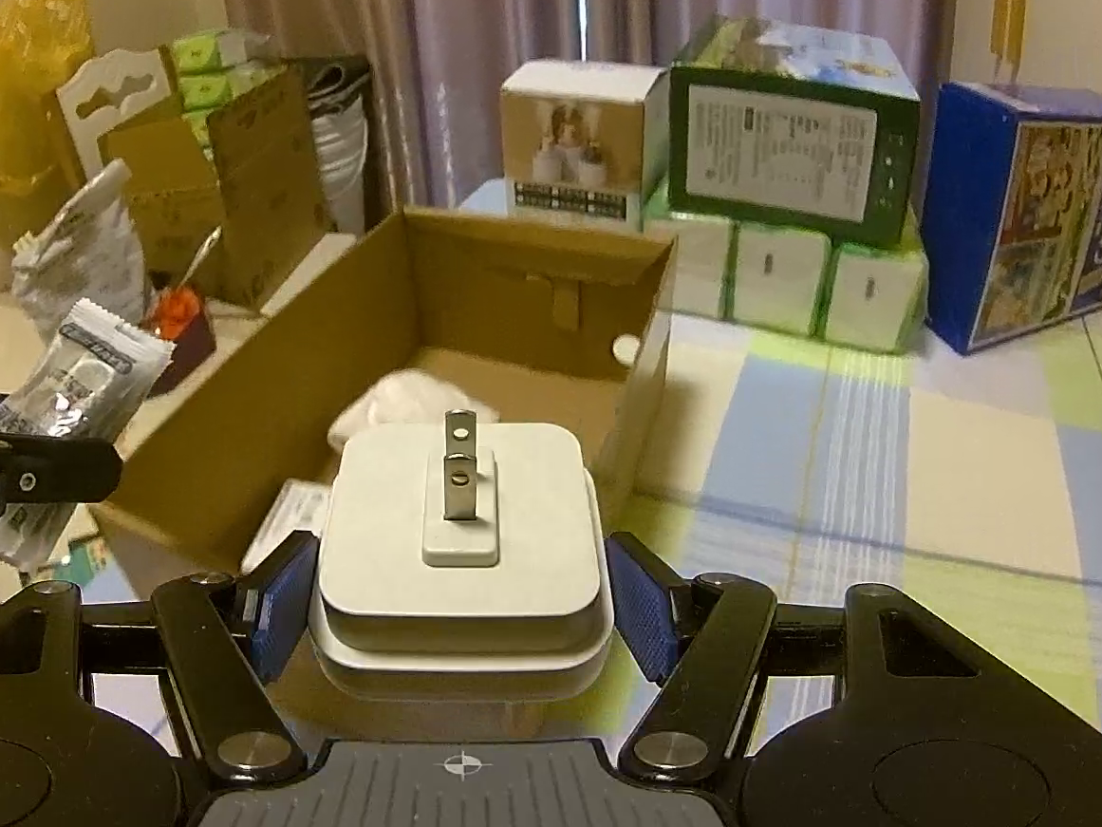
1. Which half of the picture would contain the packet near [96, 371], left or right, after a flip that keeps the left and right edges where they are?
Left
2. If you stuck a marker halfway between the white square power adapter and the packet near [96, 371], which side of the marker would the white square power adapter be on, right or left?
Right
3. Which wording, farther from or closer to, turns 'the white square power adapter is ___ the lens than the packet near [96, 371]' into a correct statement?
Closer to
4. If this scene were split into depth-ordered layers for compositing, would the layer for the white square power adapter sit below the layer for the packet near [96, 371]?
No
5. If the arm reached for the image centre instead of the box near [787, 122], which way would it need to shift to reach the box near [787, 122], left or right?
Right
